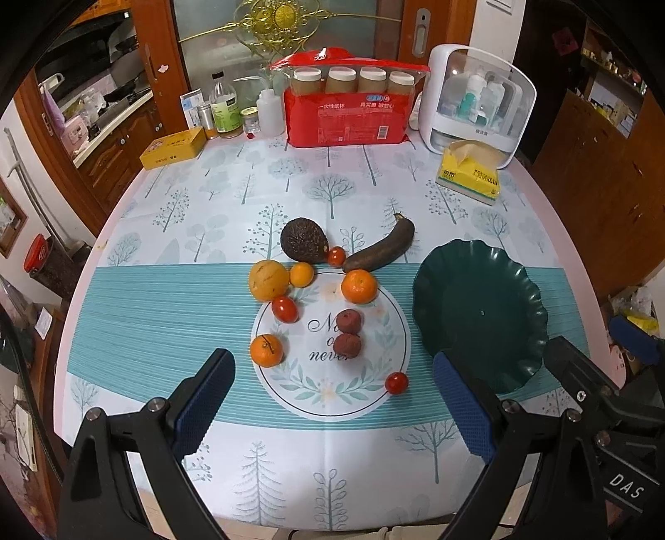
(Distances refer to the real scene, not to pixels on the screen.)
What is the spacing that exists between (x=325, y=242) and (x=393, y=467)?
11.76 inches

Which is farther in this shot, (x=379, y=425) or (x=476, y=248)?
(x=476, y=248)

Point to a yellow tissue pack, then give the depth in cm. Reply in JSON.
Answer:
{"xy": [471, 170], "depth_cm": 41.9}

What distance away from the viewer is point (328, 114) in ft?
1.472

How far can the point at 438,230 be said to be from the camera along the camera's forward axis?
16.03 inches

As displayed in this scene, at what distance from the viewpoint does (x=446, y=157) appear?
444 mm

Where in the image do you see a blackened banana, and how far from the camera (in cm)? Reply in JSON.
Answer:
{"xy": [380, 248], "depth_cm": 34.7}

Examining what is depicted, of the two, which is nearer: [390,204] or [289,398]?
[289,398]

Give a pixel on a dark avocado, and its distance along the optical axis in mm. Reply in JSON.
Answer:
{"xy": [303, 240], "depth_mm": 326}

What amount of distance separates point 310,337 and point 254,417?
12.3 centimetres

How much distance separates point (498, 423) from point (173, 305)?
0.399 meters

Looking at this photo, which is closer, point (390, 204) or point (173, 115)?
point (390, 204)

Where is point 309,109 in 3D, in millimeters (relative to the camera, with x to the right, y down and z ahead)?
(-42, -346, 427)

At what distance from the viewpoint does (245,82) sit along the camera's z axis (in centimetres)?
46.4

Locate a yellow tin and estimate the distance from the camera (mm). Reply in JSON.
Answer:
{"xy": [172, 148], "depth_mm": 496}

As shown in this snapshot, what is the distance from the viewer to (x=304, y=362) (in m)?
0.299

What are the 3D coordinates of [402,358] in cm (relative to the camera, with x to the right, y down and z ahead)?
(9.0, 9.6, 30.2)

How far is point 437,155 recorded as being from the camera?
20.98 inches

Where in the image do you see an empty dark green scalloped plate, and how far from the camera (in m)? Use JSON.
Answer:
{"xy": [477, 312], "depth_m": 0.324}

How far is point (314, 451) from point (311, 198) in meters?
0.393

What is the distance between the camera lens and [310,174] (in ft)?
1.570

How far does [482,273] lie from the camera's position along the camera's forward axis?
1.167ft
